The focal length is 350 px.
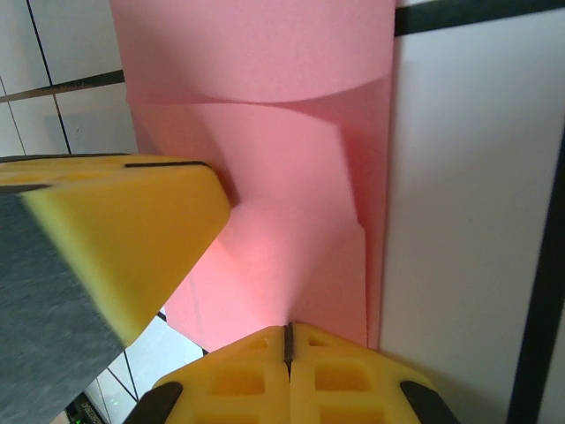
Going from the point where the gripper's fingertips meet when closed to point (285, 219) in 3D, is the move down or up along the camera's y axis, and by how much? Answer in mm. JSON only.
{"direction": "up", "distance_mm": 34}

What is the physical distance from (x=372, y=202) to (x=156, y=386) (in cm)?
5.3

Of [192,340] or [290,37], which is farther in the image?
[192,340]

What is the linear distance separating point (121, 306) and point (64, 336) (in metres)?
0.01

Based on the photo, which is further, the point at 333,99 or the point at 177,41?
the point at 177,41

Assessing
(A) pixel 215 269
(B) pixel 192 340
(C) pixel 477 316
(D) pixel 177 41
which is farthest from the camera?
(B) pixel 192 340

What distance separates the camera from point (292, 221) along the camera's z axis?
0.08 metres

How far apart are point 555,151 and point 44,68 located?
0.666 feet

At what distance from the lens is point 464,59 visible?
0.160 ft

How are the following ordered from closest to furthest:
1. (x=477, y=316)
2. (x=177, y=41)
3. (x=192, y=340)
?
1. (x=477, y=316)
2. (x=177, y=41)
3. (x=192, y=340)

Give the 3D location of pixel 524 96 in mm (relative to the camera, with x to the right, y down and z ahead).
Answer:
(32, -16, 45)

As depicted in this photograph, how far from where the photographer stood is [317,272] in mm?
81

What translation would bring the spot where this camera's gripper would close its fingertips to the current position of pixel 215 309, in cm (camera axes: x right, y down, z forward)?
(-2.5, -0.2, 2.7)

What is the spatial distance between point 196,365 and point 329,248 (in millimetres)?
36

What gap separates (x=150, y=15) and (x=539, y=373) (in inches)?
4.65

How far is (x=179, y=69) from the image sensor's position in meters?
0.09

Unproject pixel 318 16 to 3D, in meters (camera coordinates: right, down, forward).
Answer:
(0.006, -0.035, 0.062)

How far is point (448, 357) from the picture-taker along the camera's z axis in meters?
0.06

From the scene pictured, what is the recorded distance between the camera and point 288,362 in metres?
0.07

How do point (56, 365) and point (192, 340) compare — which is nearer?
point (56, 365)

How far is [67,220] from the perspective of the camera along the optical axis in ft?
0.19

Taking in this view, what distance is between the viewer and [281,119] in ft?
0.24

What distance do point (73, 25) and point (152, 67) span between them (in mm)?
57

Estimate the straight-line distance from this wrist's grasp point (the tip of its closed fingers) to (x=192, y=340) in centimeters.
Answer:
6.3

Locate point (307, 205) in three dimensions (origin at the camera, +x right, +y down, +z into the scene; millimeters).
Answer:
(6, -2, 77)

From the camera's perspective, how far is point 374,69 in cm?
5.8

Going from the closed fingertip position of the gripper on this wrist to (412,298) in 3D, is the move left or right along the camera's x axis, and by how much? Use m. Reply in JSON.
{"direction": "right", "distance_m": 0.023}
